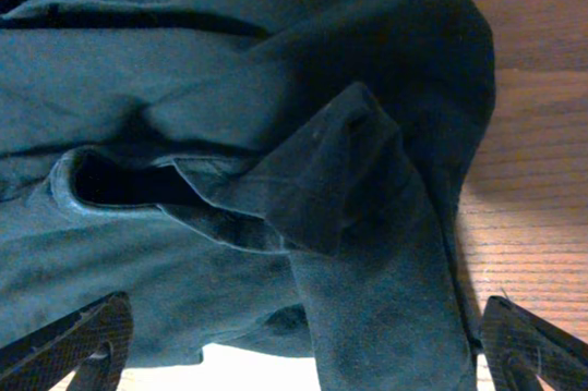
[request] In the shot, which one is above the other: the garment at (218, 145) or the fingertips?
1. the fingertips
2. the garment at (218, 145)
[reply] 2
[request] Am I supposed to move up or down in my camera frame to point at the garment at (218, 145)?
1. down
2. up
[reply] 2
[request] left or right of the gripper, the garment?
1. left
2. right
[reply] 1
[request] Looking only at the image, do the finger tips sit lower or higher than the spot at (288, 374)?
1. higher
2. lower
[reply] 1
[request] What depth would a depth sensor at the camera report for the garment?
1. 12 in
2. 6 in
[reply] 2
